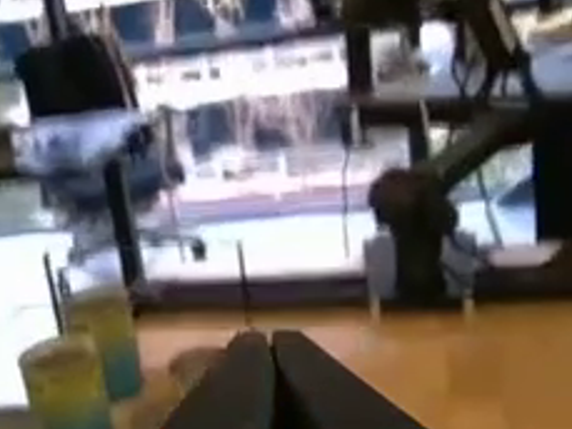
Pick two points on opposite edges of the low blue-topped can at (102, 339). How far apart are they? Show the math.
True span ≈ 11.0 cm
Endpoints: (92, 288), (115, 400)
Span in pixels = √((115 - 92)² + (400 - 288)²) = 114 px
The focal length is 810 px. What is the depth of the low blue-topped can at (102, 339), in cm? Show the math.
Distance from the camera = focal length · true span / span in pixels = 810 · 11.0 / 114 = 78.2 cm
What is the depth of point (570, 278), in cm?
93.4
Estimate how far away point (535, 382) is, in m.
0.78
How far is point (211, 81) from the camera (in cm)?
378.6
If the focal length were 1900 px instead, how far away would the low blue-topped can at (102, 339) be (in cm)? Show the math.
Distance from the camera = focal length · true span / span in pixels = 1900 · 11.0 / 114 = 183.3 cm
